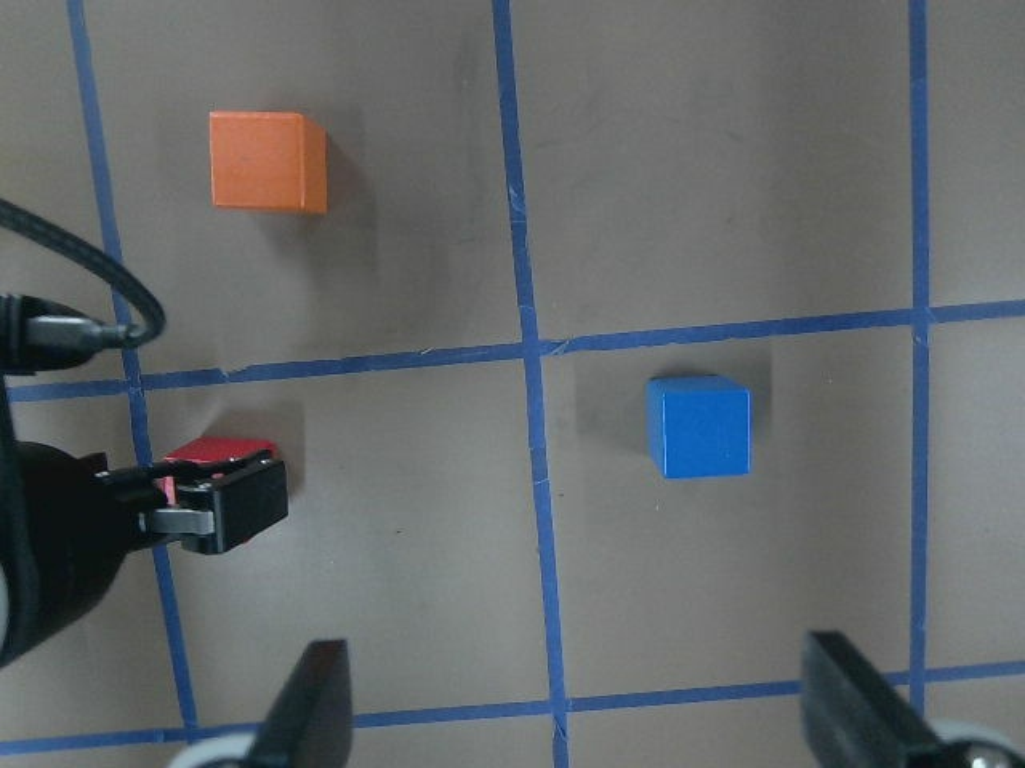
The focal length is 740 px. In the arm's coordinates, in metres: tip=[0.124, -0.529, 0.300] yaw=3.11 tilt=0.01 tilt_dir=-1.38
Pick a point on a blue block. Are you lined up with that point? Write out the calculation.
Blue block: at (699, 415)
Where the gripper would land: (538, 429)
Gap right in the image ≈ 0.088 m
Gap up in the image ≈ 0.013 m
Image right, in the arm's axes = (cos(yaw), sin(yaw)) = (cos(3.11), sin(3.11)) = (-1.000, 0.032)
Image up, in the arm's axes = (-sin(yaw), cos(yaw)) = (-0.032, -1.000)
Move = gap right × image right + gap up × image up = 0.088 × (-1.000, 0.032) + 0.013 × (-0.032, -1.000) = (-0.088, -0.010) m
New position = tip + move = (0.124, -0.529) + (-0.088, -0.010) = (0.036, -0.539) m
Length of the move = √((-0.088)² + (-0.010)²) = 0.089 m
Lined up (within 0.02 m)? 0.089 ≥ 0.02, so no
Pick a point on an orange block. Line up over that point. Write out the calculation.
Orange block: at (268, 156)
Where the gripper would land: (538, 429)
Gap right in the image ≈ -0.139 m
Gap up in the image ≈ 0.158 m
Image right, in the arm's axes = (cos(yaw), sin(yaw)) = (cos(3.11), sin(3.11)) = (-1.000, 0.032)
Image up, in the arm's axes = (-sin(yaw), cos(yaw)) = (-0.032, -1.000)
Move = gap right × image right + gap up × image up = -0.139 × (-1.000, 0.032) + 0.158 × (-0.032, -1.000) = (0.134, -0.162) m
New position = tip + move = (0.124, -0.529) + (0.134, -0.162) = (0.258, -0.691) m
Length of the move = √(0.134² + (-0.162)²) = 0.210 m
Lined up before the move (within 0.02 m)? 0.210 ≥ 0.02, so no
